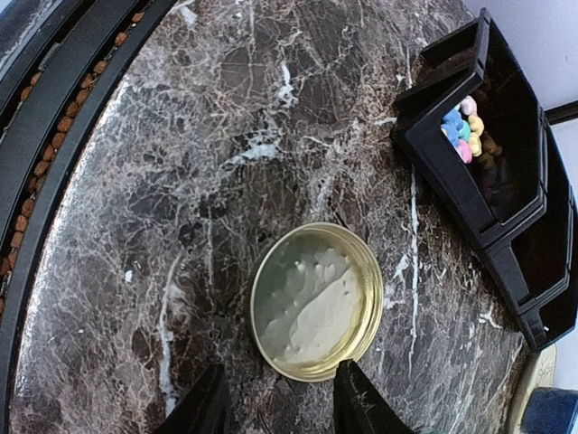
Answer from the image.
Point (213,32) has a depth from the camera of 6.1 inches.
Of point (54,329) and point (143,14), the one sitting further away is point (143,14).
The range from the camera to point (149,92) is 5.3 inches.
